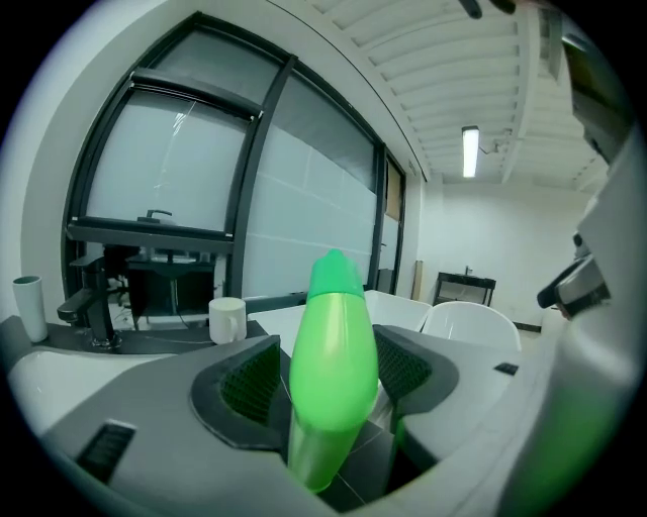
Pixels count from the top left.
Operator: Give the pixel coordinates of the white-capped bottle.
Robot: I can't see the white-capped bottle here.
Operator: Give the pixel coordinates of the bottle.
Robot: column 334, row 332
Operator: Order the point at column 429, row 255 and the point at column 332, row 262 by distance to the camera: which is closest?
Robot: The point at column 332, row 262.
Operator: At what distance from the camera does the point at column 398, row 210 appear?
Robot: 2.41 metres.
